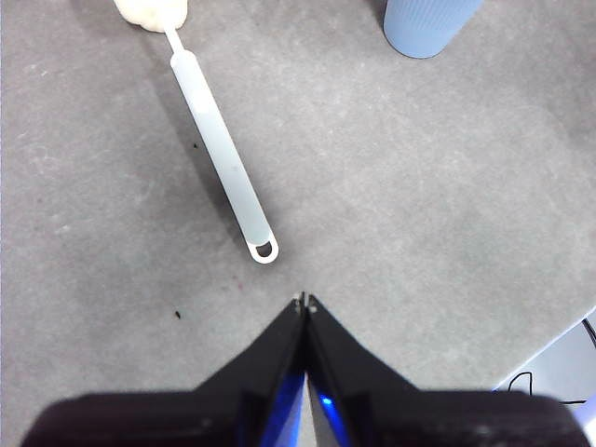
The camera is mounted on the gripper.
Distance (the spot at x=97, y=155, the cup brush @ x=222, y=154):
89 millimetres
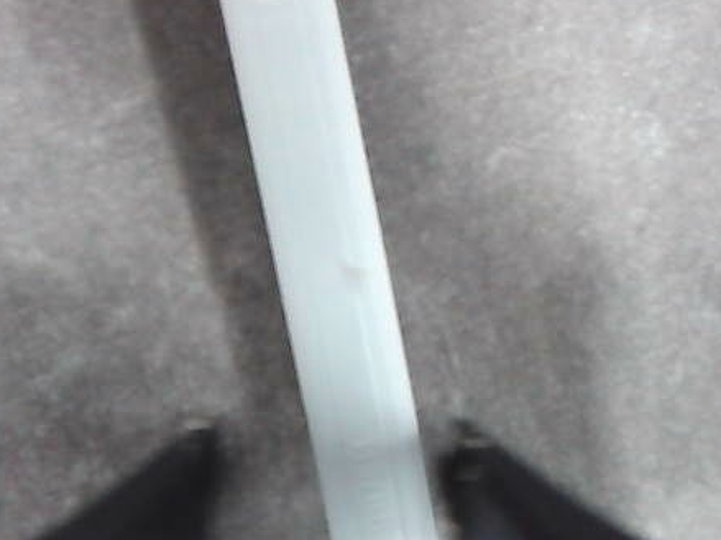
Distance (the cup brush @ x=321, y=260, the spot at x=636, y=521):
77 millimetres
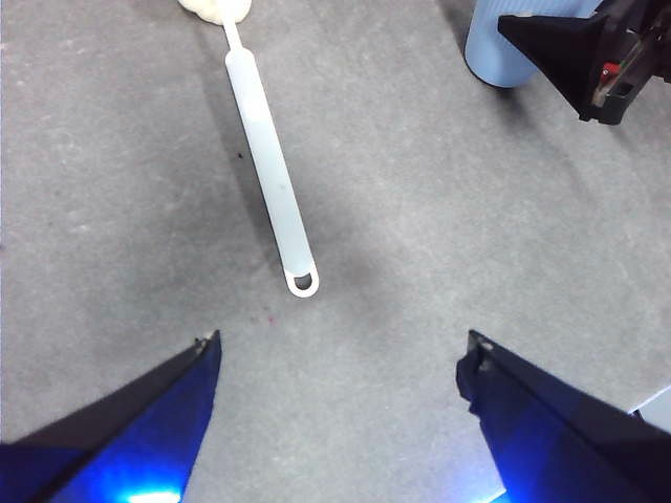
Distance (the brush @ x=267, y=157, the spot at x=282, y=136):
32 millimetres
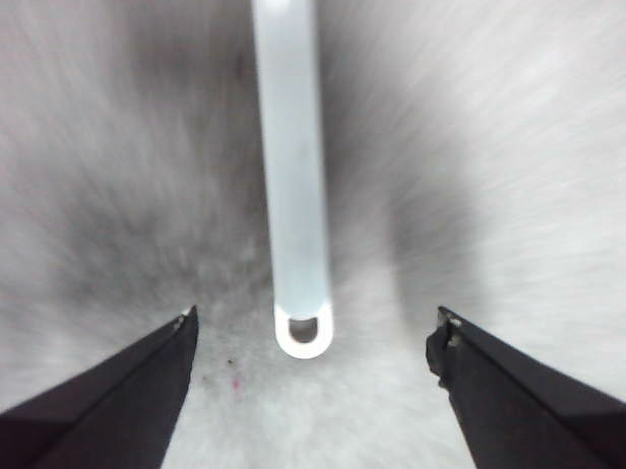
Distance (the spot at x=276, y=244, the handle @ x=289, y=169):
27 millimetres
